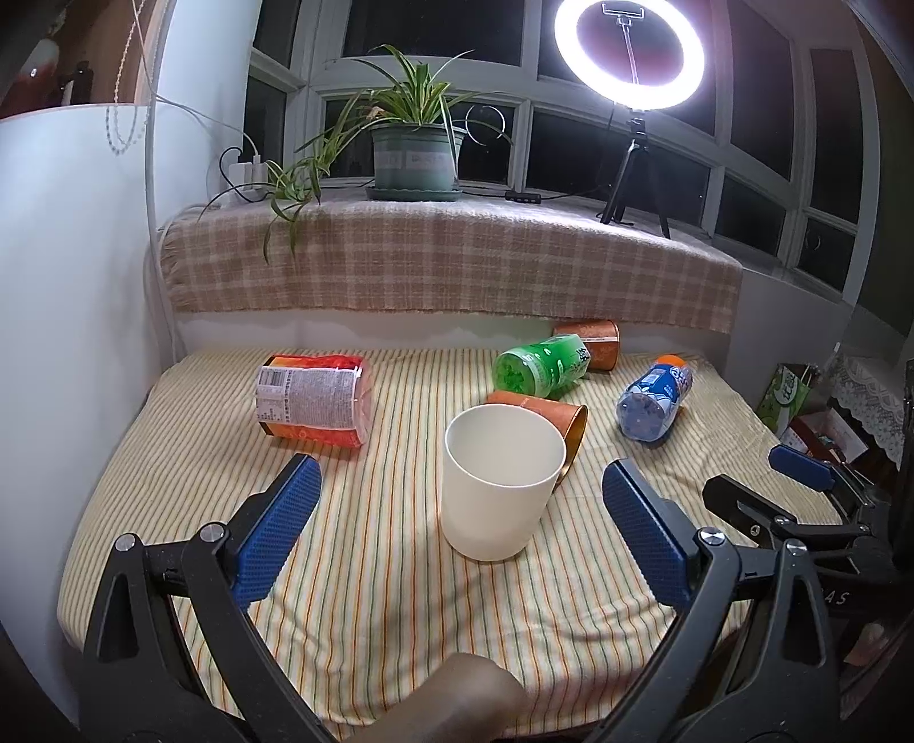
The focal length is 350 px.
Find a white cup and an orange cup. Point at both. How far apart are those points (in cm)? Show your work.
White cup: pixel (502, 452), depth ≈ 25.8 cm
Orange cup: pixel (569, 419), depth ≈ 28.2 cm
Offset in the image plane ≈ 6.3 cm
Depth offset = 28.2 − 25.8 = 2.4 cm
Total distance = √(offset in the image plane² + depth offset²) = √(6.3² + 2.4²) = 6.7 cm
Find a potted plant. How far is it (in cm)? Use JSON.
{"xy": [417, 138], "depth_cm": 43.9}
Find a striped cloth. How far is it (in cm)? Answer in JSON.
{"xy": [372, 599], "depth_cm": 19.8}
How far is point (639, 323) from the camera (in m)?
0.513
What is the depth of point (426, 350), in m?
0.508
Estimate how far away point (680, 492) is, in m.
0.292
